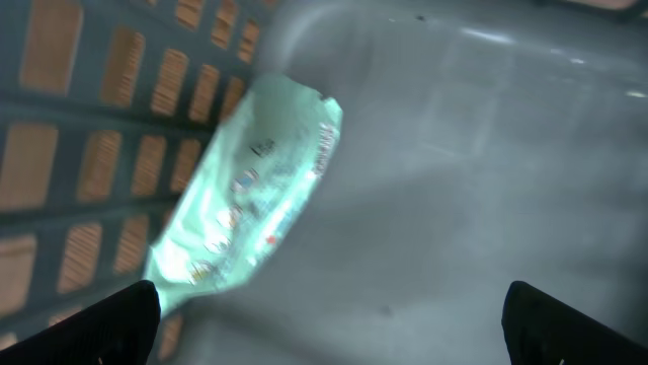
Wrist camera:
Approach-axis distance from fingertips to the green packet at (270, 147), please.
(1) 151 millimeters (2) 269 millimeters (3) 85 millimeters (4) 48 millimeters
(3) 85 millimeters
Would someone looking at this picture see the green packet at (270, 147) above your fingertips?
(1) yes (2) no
(1) yes
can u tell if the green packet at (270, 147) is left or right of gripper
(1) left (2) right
(1) left
